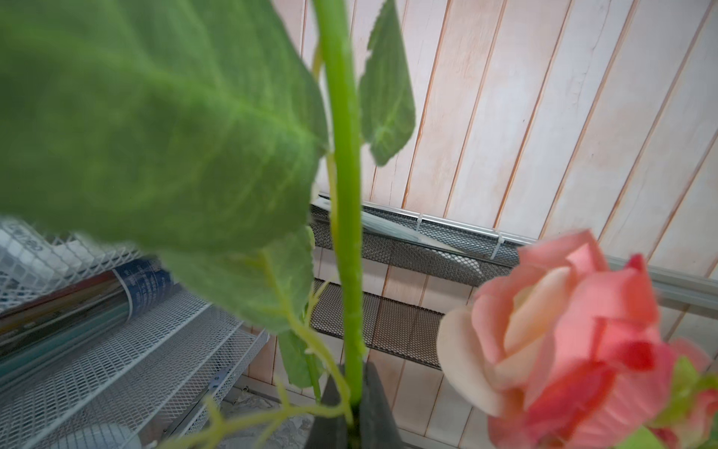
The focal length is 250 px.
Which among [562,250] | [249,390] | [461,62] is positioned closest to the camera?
[562,250]

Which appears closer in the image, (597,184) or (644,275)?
(644,275)

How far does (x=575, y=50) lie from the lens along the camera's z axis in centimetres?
30.6

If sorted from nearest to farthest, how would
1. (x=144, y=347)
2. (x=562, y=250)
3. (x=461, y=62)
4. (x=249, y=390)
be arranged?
(x=562, y=250), (x=144, y=347), (x=461, y=62), (x=249, y=390)

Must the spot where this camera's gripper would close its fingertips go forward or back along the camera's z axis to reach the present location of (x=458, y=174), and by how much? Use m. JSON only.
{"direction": "forward", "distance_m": 0.272}

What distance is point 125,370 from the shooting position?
16.9 centimetres

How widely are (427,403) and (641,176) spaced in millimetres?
462

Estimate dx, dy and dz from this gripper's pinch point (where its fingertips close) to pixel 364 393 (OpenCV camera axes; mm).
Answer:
(4, -4, -20)

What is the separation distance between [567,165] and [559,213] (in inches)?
2.43

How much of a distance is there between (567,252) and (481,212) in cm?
30.2

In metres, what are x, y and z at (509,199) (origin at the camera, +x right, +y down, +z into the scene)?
(0.227, -0.040, 0.364)

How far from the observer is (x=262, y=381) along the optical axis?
52.9cm

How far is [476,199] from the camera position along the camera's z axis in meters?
0.37

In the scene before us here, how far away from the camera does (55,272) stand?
118 millimetres

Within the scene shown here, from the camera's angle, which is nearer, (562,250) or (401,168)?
(562,250)

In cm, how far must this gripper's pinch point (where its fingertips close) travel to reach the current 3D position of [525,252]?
8.9

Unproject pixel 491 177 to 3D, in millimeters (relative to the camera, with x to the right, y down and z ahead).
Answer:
(199, -69, 361)

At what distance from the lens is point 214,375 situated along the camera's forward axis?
1.144ft

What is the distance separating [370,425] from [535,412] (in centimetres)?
5.3

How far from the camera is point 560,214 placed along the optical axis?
356mm

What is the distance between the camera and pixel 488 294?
0.369 feet

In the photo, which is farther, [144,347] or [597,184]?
[597,184]

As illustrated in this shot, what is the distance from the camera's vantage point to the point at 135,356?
179 millimetres

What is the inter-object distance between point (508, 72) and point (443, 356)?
364 millimetres

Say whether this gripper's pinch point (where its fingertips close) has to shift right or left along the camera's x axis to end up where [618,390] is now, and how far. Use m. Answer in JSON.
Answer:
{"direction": "right", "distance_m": 0.076}

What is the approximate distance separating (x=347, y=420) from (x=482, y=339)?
5.6 cm

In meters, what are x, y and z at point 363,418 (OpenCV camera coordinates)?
(0.003, 0.048, 0.068)
